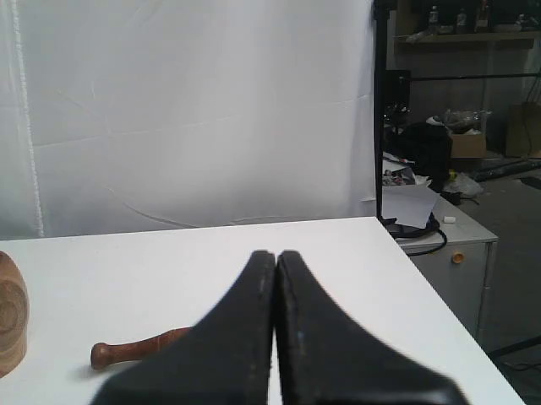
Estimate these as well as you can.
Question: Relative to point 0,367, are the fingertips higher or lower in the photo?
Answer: higher

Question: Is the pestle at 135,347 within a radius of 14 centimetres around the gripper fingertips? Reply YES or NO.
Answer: NO

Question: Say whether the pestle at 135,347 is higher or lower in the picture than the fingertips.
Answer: lower

